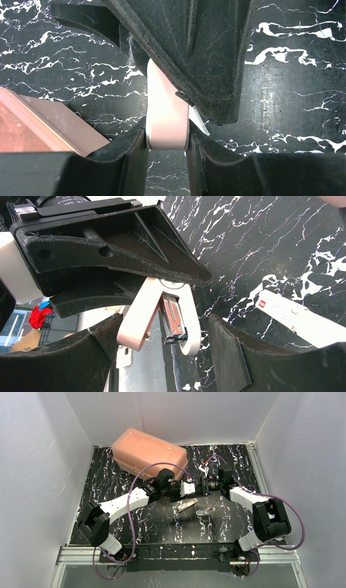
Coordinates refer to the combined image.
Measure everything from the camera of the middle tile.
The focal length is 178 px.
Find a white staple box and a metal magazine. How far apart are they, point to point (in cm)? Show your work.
White staple box: at (298, 317), depth: about 19.3 cm
Metal magazine: at (173, 317), depth: about 12.0 cm
Gap across the image: about 13.8 cm
Depth gap = 19.3 - 12.0 = 7.3 cm
Distance = sqrt(gap across the image^2 + depth gap^2) = sqrt(13.8^2 + 7.3^2) = 15.6 cm
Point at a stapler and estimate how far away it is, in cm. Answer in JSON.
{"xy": [141, 314], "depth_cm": 11.5}
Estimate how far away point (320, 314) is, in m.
0.19
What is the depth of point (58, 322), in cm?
209.0
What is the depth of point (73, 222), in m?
0.10
